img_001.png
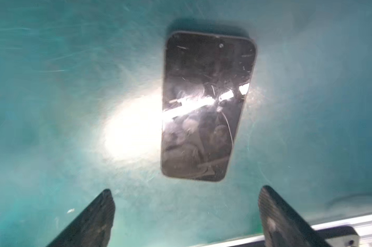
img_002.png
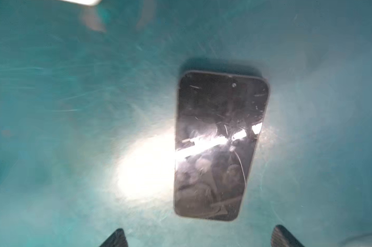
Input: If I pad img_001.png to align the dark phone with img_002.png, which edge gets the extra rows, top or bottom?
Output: Top
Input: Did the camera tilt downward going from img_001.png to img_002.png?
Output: No
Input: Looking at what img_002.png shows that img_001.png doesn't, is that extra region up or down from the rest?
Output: Up
